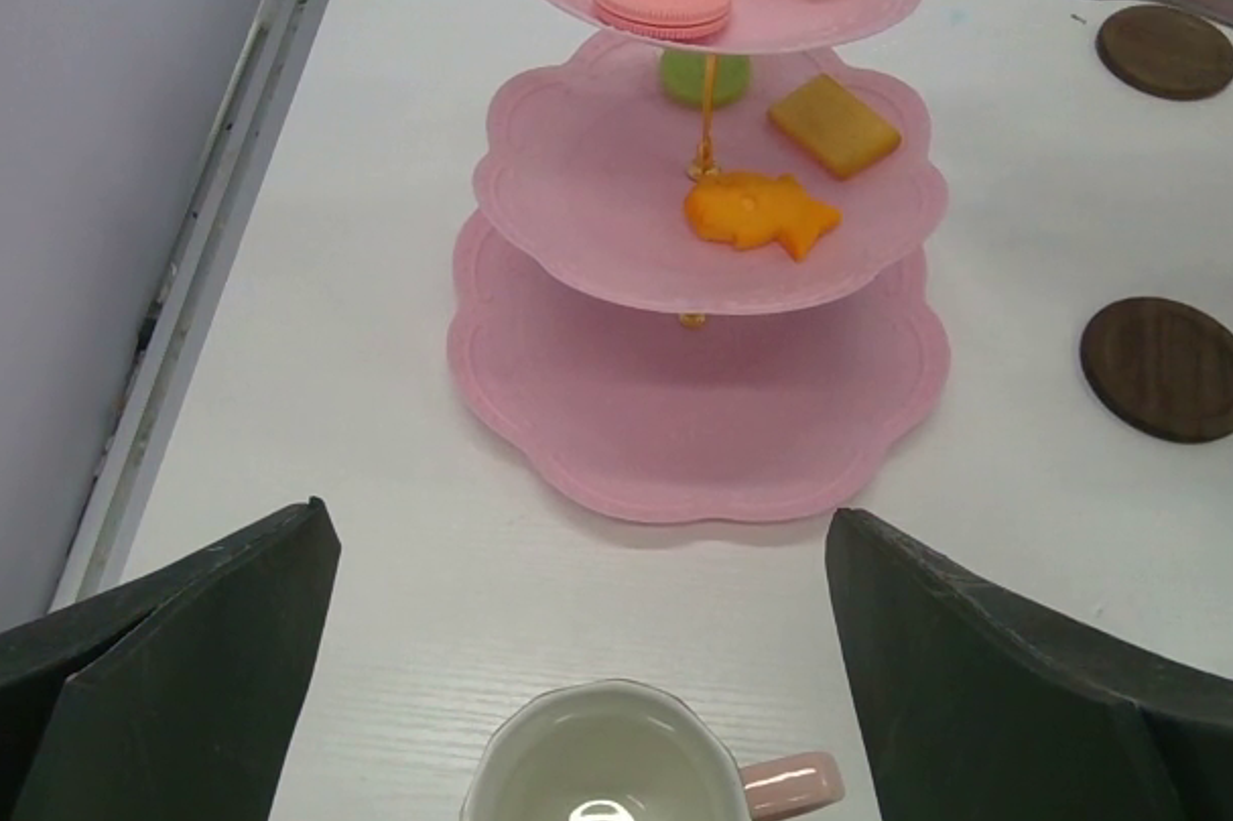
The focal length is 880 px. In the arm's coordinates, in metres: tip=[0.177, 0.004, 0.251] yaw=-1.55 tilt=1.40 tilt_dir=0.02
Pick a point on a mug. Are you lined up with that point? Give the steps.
Mug: pixel (614, 807)
Where the gripper would land, going straight down: (599, 697)
Error right in the picture: about 0.004 m
Error up in the picture: about -0.028 m
Picture right, in the arm's axes = (cos(yaw), sin(yaw)) = (cos(-1.55), sin(-1.55)) = (0.021, -1.000)
Picture up, in the arm's axes = (-sin(yaw), cos(yaw)) = (1.000, 0.021)
Move = error right * picture right + error up * picture up = 0.004 * (0.021, -1.000) + (-0.028) * (1.000, 0.021) = (-0.028, -0.005) m
Goal = tip + move = (0.177, 0.004) + (-0.028, -0.005) = (0.149, -0.001) m
Distance to move = sqrt((-0.028)^2 + (-0.005)^2) = 0.028 m
Lined up (within 0.02 m)? 0.028 >= 0.02, so no
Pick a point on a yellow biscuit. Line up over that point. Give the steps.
Yellow biscuit: pixel (823, 116)
Where the gripper would land, going straight down: (599, 697)
Error right in the picture: about 0.096 m
Error up in the picture: about 0.255 m
Picture right, in the arm's axes = (cos(yaw), sin(yaw)) = (cos(-1.55), sin(-1.55)) = (0.021, -1.000)
Picture up, in the arm's axes = (-sin(yaw), cos(yaw)) = (1.000, 0.021)
Move = error right * picture right + error up * picture up = 0.096 * (0.021, -1.000) + 0.255 * (1.000, 0.021) = (0.257, -0.091) m
Goal = tip + move = (0.177, 0.004) + (0.257, -0.091) = (0.434, -0.087) m
Distance to move = sqrt(0.257^2 + (-0.091)^2) = 0.273 m
Lined up before the move (within 0.02 m)? 0.273 >= 0.02, so no
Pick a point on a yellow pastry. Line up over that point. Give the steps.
Yellow pastry: pixel (746, 208)
Where the gripper would land, going straight down: (599, 697)
Error right in the picture: about 0.056 m
Error up in the picture: about 0.191 m
Picture right, in the arm's axes = (cos(yaw), sin(yaw)) = (cos(-1.55), sin(-1.55)) = (0.021, -1.000)
Picture up, in the arm's axes = (-sin(yaw), cos(yaw)) = (1.000, 0.021)
Move = error right * picture right + error up * picture up = 0.056 * (0.021, -1.000) + 0.191 * (1.000, 0.021) = (0.192, -0.052) m
Goal = tip + move = (0.177, 0.004) + (0.192, -0.052) = (0.369, -0.048) m
Distance to move = sqrt(0.192^2 + (-0.052)^2) = 0.199 m
Lined up before the move (within 0.02 m)? 0.199 >= 0.02, so no
